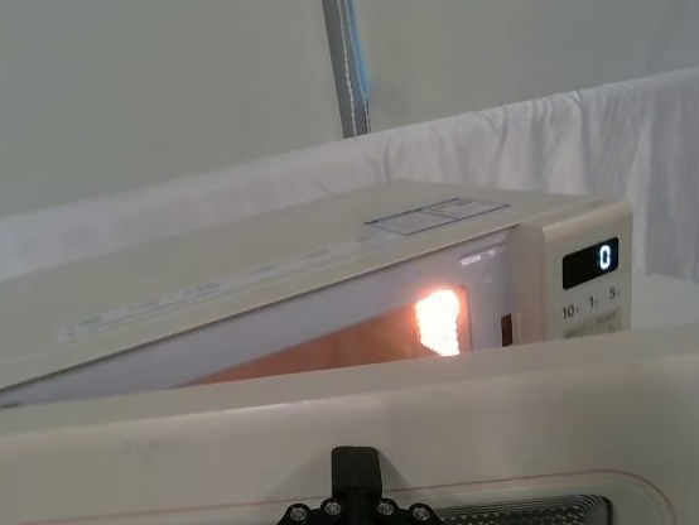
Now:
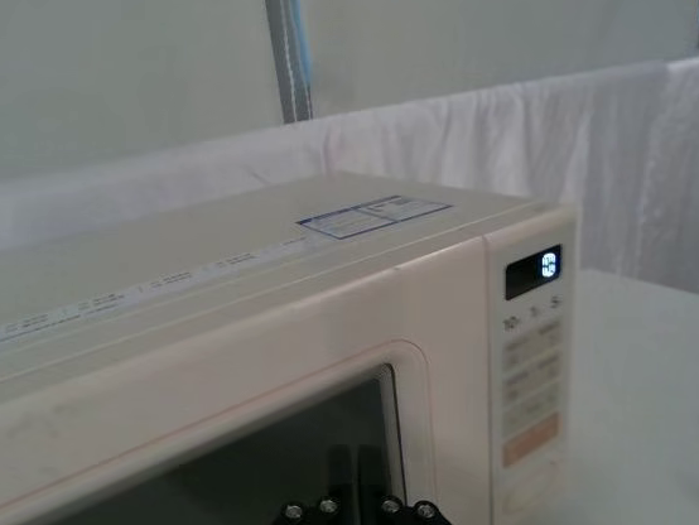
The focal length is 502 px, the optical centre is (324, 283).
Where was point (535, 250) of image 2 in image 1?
[591, 243]
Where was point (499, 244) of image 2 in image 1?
[555, 236]
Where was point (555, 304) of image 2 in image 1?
[613, 295]
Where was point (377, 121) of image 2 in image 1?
[435, 132]
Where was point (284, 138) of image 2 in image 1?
[346, 150]
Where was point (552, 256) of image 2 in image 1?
[608, 249]
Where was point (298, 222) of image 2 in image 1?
[367, 223]
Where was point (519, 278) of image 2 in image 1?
[576, 269]
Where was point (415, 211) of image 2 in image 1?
[475, 210]
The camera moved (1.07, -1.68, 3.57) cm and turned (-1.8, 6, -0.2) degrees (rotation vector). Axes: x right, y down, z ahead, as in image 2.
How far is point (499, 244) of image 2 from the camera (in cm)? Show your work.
Match in image 1: (555, 236)
Lens distortion: small
Without the rotation = (555, 236) rotated by (1.8, -6, 0.2) degrees = (495, 223)
Parallax in y = 223 − 244 = -21 px
Pixels from centre = 223 − 283 = -60 px
Depth = (focal length × move down − pixels from centre × move ahead) ÷ parallax = (502 × (-1.68) − (-60) × 3.57) ÷ (-21) = (-843.36 − (-214.2)) ÷ (-21) = -629.16 ÷ (-21) = 30.0 cm
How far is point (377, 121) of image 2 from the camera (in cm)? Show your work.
Match in image 1: (435, 132)
Lens distortion: small
Without the rotation = (435, 132) rotated by (1.8, -6, 0.2) degrees = (382, 118)
Parallax in x = 382 − 377 = 5 px, too small to triangulate
Depth ≈ 65.1 cm
